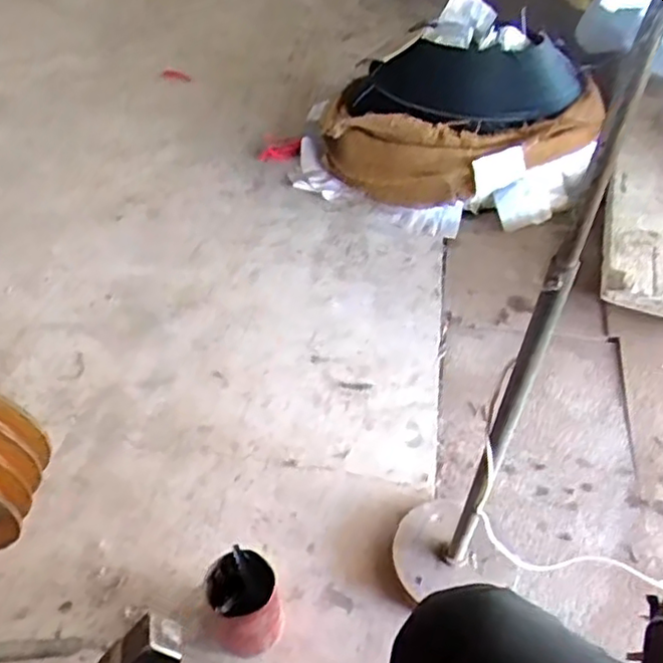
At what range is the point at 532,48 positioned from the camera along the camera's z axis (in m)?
1.45

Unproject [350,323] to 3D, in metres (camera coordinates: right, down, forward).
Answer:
(0.033, -0.013, 1.234)

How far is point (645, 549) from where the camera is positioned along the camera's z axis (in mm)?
969

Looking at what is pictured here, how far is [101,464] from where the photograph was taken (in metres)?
1.05

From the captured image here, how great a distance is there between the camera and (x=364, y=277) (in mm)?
1308

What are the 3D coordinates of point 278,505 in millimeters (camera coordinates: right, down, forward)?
(-77, 256, 1017)

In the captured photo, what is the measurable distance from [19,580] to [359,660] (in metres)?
0.48

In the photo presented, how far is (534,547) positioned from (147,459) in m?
0.58

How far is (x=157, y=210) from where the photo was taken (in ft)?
4.81

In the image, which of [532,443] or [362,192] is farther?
[362,192]

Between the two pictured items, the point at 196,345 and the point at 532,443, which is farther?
the point at 196,345

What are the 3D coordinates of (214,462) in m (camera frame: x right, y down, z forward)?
(-0.179, 0.201, 1.062)

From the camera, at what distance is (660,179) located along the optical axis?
1373mm

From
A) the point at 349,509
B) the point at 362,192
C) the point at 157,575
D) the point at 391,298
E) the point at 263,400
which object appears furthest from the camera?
the point at 362,192

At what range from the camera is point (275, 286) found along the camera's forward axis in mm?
1305

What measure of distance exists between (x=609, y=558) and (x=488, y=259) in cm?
57.8

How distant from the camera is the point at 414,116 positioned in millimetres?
1372

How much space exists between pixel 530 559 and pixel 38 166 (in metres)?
1.37

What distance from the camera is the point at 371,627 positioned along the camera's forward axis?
892 mm

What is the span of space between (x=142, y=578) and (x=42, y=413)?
0.32 m

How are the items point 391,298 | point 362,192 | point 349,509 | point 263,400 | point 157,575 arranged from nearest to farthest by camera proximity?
point 157,575, point 349,509, point 263,400, point 391,298, point 362,192

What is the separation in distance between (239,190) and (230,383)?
50.1cm

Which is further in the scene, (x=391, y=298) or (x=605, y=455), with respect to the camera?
(x=391, y=298)
